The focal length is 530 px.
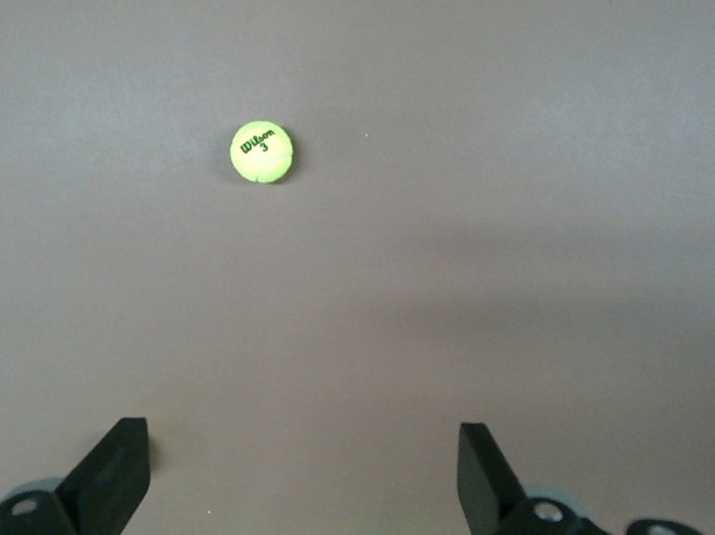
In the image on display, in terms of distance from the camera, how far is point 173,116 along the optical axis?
606 mm

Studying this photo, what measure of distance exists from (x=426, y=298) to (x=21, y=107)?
1.756 ft

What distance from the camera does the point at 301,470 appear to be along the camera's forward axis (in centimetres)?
69.7

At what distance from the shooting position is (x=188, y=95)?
0.603 metres

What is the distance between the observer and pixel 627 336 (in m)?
0.692

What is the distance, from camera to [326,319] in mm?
663

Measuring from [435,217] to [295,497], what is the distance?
41.2cm

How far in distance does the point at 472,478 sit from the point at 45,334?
2.143 ft

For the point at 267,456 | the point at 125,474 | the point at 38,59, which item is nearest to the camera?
the point at 125,474

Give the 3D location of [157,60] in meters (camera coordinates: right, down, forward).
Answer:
(-0.233, -0.241, 0.594)

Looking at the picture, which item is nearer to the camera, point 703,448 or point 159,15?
point 159,15

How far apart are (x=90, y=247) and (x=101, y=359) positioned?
14.2 centimetres

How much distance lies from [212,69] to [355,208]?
23.3 centimetres

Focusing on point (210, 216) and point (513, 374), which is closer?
point (210, 216)

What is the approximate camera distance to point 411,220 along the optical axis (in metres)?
0.647

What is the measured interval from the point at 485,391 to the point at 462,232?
21.1 centimetres

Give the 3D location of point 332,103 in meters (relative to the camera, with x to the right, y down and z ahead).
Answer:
(-0.030, -0.193, 0.616)

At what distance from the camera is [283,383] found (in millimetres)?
674

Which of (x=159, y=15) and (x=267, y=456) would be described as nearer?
(x=159, y=15)

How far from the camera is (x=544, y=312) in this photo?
2.228 feet

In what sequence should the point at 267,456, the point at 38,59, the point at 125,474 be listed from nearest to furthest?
the point at 125,474, the point at 38,59, the point at 267,456

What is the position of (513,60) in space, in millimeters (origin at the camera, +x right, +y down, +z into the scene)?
(183, -245, 620)

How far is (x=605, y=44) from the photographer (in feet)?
2.046
